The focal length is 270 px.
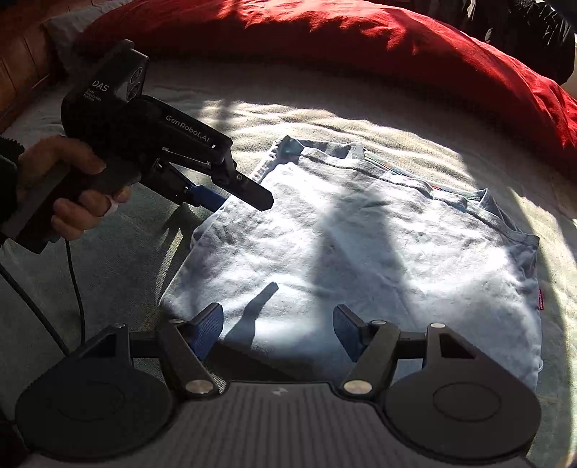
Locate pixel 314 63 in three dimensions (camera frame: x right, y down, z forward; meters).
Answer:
(0.071, -0.378, 0.457)

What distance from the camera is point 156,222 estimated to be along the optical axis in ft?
0.877

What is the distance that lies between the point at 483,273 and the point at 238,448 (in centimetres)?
28.4

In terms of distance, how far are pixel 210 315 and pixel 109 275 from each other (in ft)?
0.603

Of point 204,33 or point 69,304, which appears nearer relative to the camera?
point 69,304

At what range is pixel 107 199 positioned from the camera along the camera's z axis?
0.173 m

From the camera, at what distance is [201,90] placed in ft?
1.421

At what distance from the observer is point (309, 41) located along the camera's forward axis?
422mm

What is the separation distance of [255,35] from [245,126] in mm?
288

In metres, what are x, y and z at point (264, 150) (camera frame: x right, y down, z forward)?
(-0.019, -0.124, 0.329)

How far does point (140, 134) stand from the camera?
15.8 cm

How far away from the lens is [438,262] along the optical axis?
23.2 centimetres

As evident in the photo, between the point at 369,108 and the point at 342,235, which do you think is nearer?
the point at 342,235

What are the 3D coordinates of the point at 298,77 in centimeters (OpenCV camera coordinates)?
(3.6, -32.7, 44.6)

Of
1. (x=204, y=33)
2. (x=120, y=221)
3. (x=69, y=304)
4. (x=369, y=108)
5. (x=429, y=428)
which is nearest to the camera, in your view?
(x=429, y=428)

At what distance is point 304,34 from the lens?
0.415m

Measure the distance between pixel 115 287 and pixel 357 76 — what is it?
54.5 cm

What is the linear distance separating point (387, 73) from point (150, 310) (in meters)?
0.545

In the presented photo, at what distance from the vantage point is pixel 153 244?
0.253 m

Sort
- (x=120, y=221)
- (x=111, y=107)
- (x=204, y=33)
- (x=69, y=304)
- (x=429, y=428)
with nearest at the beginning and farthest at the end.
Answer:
(x=429, y=428) → (x=111, y=107) → (x=69, y=304) → (x=120, y=221) → (x=204, y=33)

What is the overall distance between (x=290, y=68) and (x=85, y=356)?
583 mm

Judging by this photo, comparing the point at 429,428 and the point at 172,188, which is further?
the point at 172,188

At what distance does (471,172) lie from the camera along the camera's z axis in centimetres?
31.3
